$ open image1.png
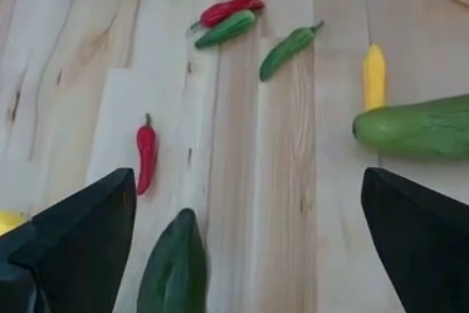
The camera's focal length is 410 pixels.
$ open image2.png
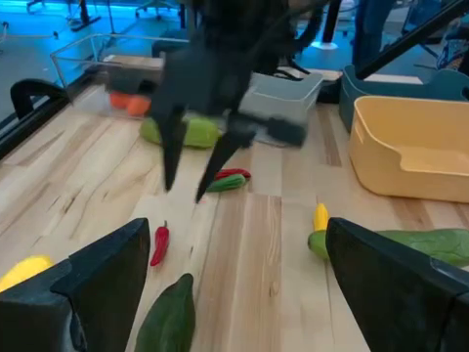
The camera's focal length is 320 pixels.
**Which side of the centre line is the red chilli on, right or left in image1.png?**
left

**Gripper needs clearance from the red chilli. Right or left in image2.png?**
right

